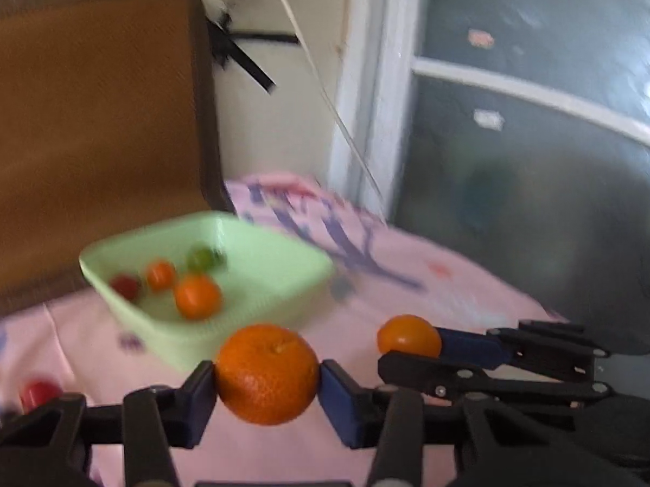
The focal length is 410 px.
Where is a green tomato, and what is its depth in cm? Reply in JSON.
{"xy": [201, 258], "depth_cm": 39.7}
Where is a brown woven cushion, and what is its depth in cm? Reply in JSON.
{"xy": [50, 116], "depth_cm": 35.2}
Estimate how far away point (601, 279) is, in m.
0.411
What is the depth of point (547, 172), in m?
0.438
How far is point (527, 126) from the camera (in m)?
0.438
